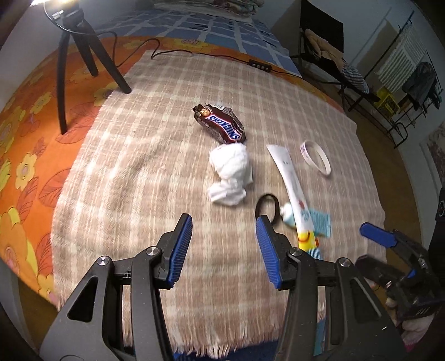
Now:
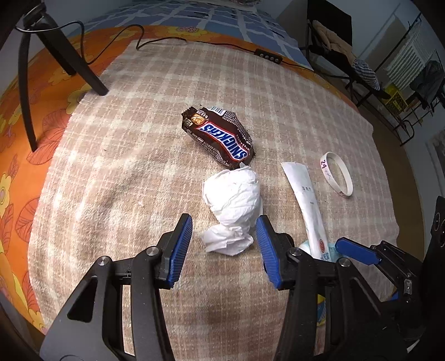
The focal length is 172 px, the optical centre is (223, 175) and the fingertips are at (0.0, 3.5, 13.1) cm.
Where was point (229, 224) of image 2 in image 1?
[228, 177]
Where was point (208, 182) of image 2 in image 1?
[212, 152]
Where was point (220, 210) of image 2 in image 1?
[221, 167]
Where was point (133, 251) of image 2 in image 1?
[156, 201]
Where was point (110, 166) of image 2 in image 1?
[139, 142]
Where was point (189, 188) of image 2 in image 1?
[199, 158]
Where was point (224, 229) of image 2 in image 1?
[224, 182]
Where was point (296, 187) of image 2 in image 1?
[278, 161]
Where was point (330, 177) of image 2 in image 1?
[308, 159]
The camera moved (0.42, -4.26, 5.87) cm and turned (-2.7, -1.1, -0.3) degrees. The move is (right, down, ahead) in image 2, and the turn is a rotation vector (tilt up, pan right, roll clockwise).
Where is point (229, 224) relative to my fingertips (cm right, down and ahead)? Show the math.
Same point in image 1: (228, 177)
Lens distortion: small
With the camera's turn undone = (228, 177) rotated by (2.7, 1.1, 0.3) degrees = (231, 169)
Shift in y = 169 - 224 = -55 px
Pixels from centre = 169 - 175 = -6 px
Depth = (focal length * move down - pixels from centre * move ahead) / shift = (172 * (-4.26) - (-6) * 5.87) / (-55) = (-732.72 - (-35.22)) / (-55) = -697.5 / (-55) = 12.7 cm
Right of the camera = (x - centre x) * depth / focal length = (229 - 223) * 12.7 / 172 = 0.4 cm
Down from the camera = (y - centre y) * depth / focal length = (224 - 175) * 12.7 / 172 = 3.6 cm
Offset = (right, down, depth) - fingertips = (0.4, 3.6, 12.7) - (0.0, 3.5, 13.1) = (0.4, 0.1, -0.4) cm
Between the fingers? yes
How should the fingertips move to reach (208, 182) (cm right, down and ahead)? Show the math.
Same point in image 1: (212, 152)
Lens distortion: small
With the camera's turn undone = (212, 152) rotated by (2.7, 1.1, 0.3) degrees = (215, 144)
Shift in y = 144 - 182 = -38 px
Pixels from centre = 144 - 175 = -31 px
Depth = (focal length * move down - pixels from centre * move ahead) / shift = (172 * (-4.26) - (-31) * 5.87) / (-38) = (-732.72 - (-181.97)) / (-38) = -550.75 / (-38) = 14.5 cm
Right of the camera = (x - centre x) * depth / focal length = (208 - 223) * 14.5 / 172 = -1.3 cm
Down from the camera = (y - centre y) * depth / focal length = (182 - 175) * 14.5 / 172 = 0.6 cm
Offset = (right, down, depth) - fingertips = (-1.3, 0.6, 14.5) - (0.0, 3.5, 13.1) = (-1.3, -2.9, 1.4) cm
Between the fingers? no
